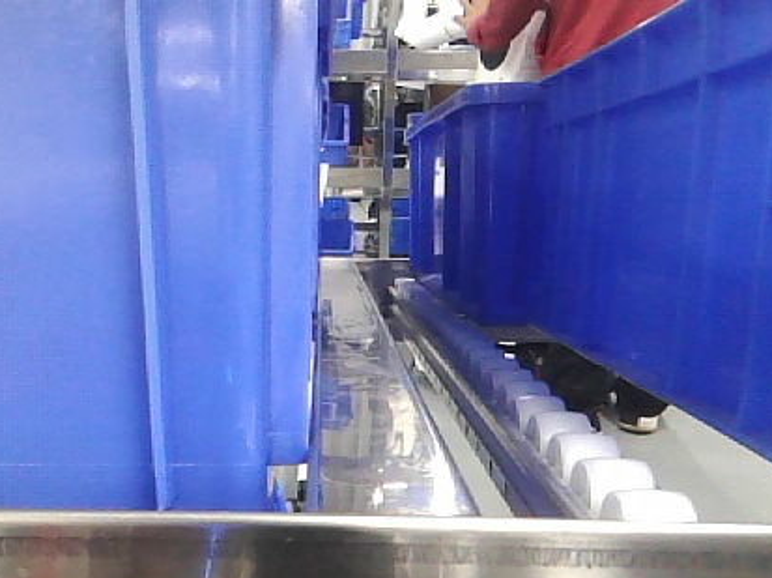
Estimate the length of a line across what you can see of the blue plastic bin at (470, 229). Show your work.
True span ≈ 19.2 cm
Edge pixels: (466, 313), (477, 86)
Span in pixels = √((477 - 466)² + (313 - 86)²) = 227 px
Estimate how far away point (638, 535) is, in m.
0.218
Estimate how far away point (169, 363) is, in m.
0.234
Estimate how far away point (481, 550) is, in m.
0.216
